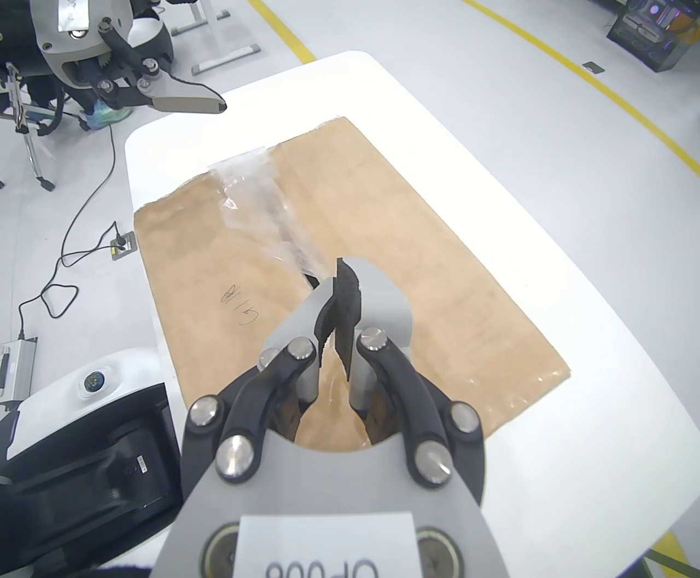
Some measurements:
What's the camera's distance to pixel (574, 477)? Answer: around 27.2cm
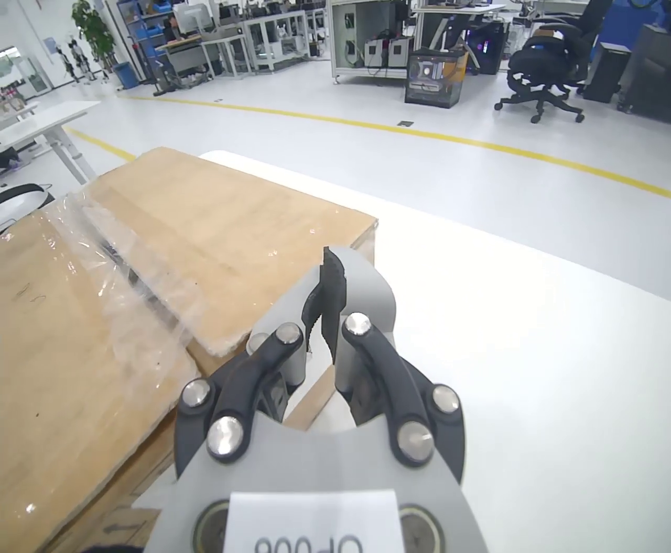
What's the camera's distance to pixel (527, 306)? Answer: around 27.8cm
